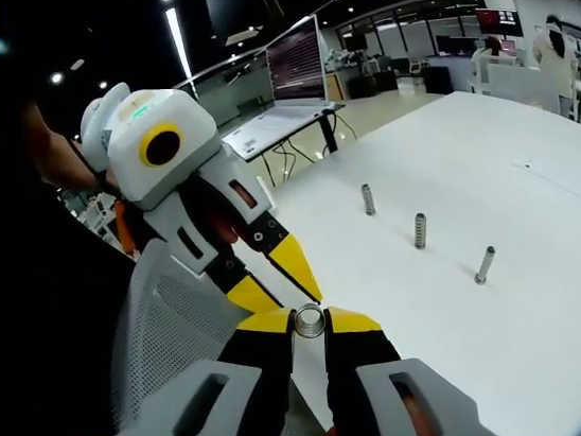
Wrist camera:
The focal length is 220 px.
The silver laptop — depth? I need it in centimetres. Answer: approximately 54.2 centimeters
